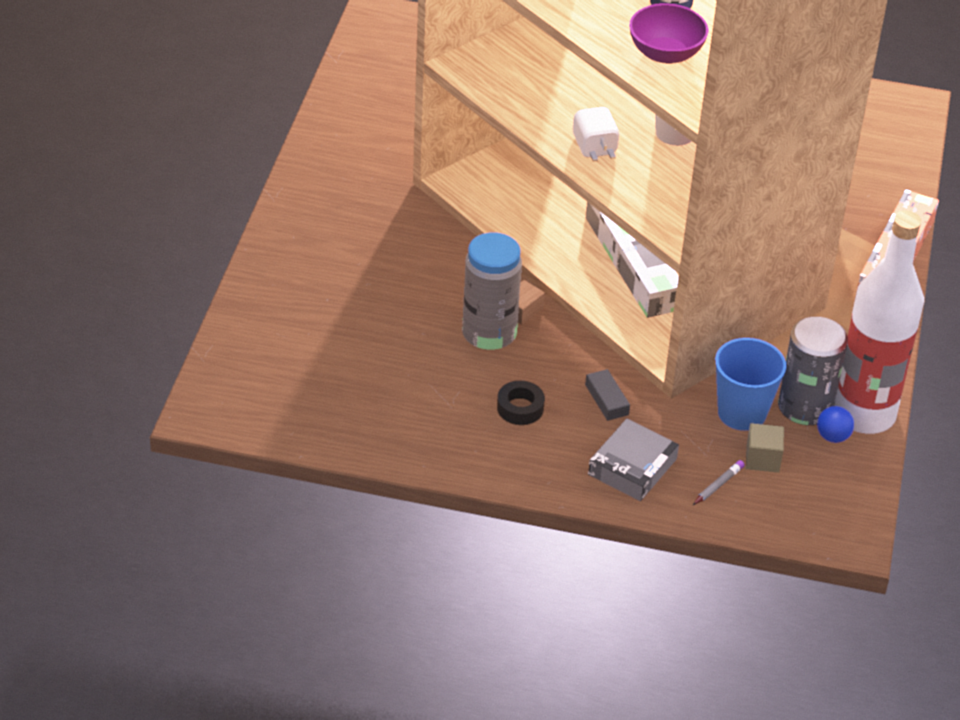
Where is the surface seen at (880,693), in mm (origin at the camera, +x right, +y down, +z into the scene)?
(569, 474, 3305)

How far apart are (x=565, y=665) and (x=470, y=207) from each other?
2.387 feet

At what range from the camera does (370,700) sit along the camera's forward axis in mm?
3258

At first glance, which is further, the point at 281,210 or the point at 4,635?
the point at 4,635

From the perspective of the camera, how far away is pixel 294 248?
293.7 centimetres

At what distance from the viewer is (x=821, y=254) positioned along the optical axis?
110.53 inches

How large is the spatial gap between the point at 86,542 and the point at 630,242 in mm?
1040

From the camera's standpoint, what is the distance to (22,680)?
325.8cm

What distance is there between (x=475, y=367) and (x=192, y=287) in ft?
3.810

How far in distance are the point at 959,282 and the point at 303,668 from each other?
136.7cm

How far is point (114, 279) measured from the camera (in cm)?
385.6

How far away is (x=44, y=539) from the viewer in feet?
11.302

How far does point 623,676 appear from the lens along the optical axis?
330.7cm

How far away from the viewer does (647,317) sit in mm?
2844

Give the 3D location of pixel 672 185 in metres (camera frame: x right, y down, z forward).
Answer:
(0.226, -0.205, 2.735)

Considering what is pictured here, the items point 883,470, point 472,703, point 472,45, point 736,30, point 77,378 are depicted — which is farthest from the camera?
point 77,378

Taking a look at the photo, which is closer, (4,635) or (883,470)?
(883,470)
